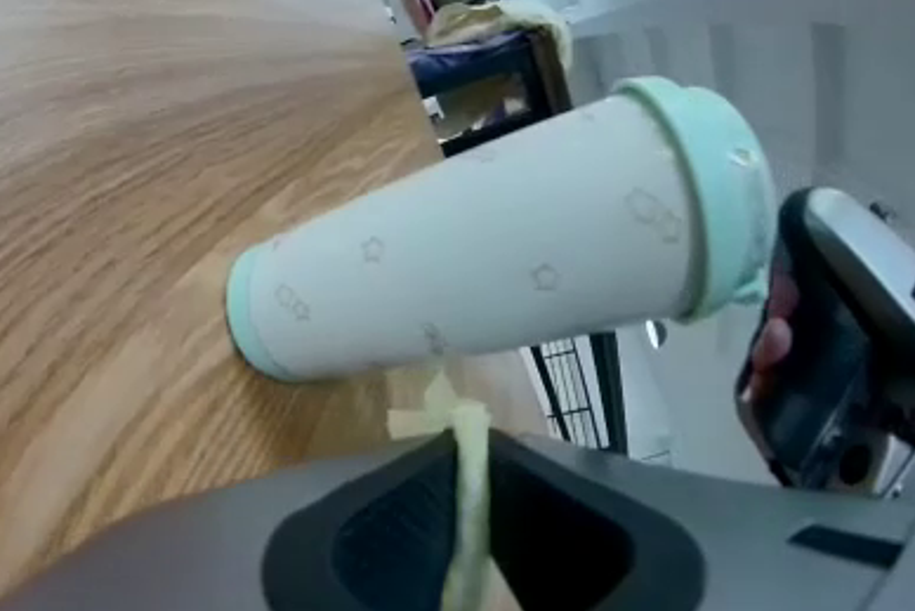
**is the cup thinner than 3.8 inches across
Return JSON.**
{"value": true}

**Work out whether the cloth or the cup is the more distant one. Return JSON.**
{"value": "cloth"}

